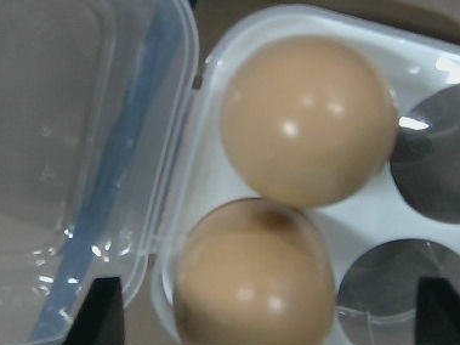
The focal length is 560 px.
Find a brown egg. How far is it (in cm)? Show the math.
Position in the image: (255, 286)
Opposite edges: (175, 297), (334, 297)
Apparent span = 334 − 175 = 159 px
Actual span ≈ 3.9 cm
Distance from the camera = focal length × actual span / apparent span = 560 × 3.9 / 159 = 13.7 cm
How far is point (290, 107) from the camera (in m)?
0.12
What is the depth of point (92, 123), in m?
0.18
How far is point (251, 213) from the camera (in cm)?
14.4
